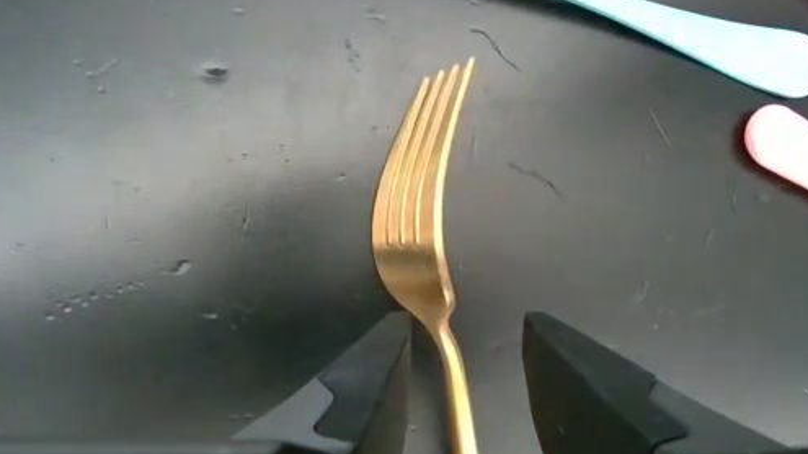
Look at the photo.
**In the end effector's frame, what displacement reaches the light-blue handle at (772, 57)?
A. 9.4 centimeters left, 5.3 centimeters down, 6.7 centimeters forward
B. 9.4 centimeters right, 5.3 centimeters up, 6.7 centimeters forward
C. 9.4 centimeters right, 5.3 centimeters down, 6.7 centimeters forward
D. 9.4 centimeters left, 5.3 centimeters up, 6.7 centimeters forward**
B

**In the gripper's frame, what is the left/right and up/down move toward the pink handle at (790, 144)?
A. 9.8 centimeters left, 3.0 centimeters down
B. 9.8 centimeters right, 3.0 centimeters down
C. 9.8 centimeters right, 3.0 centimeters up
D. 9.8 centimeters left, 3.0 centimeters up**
C

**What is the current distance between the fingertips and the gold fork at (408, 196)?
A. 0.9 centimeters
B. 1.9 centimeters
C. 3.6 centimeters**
C

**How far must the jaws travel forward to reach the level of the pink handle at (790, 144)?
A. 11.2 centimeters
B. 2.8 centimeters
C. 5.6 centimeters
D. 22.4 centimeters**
C

